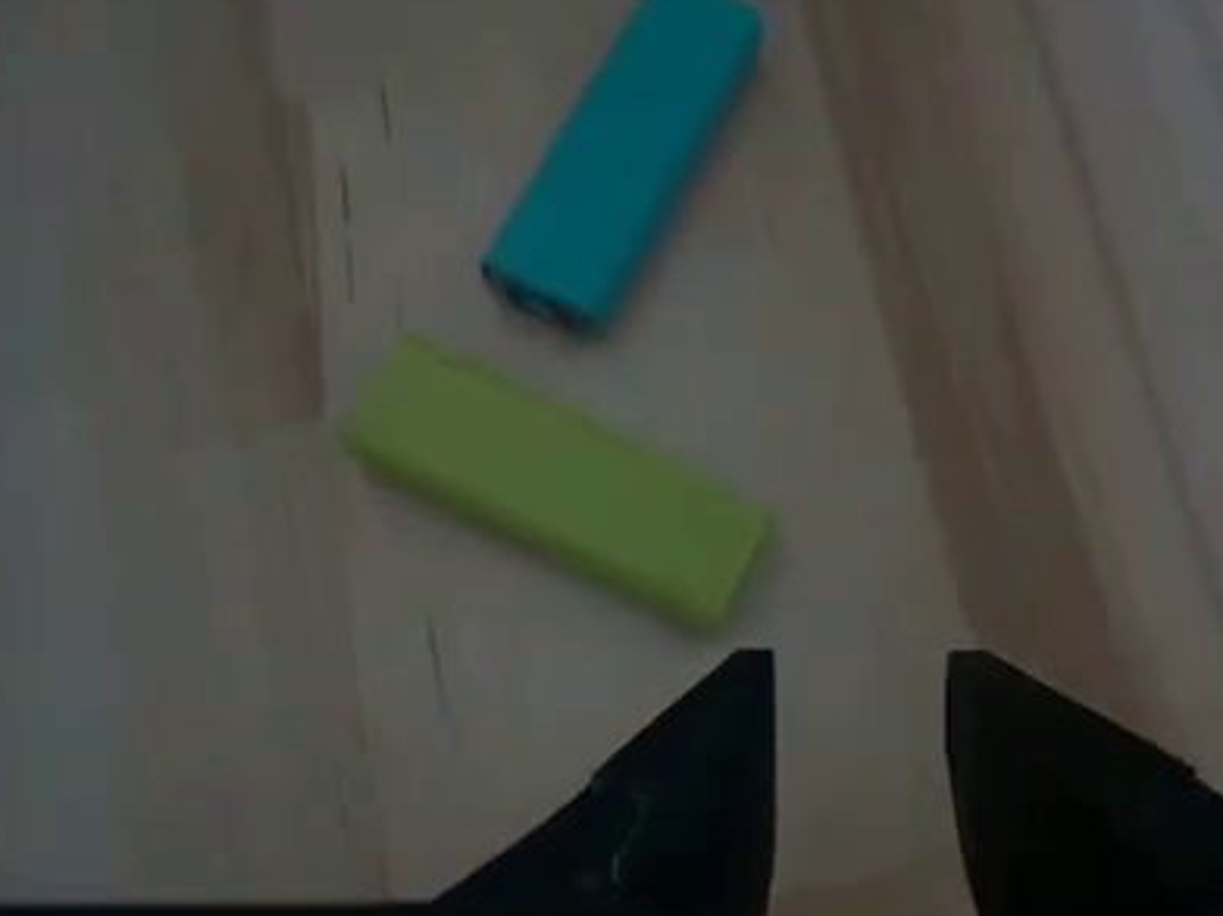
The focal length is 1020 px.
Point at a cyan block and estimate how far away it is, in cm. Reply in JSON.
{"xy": [624, 148], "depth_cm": 19.5}
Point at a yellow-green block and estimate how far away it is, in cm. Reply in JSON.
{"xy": [561, 483], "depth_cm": 17.7}
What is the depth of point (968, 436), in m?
0.198
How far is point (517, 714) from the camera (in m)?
0.181
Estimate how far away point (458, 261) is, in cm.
20.1
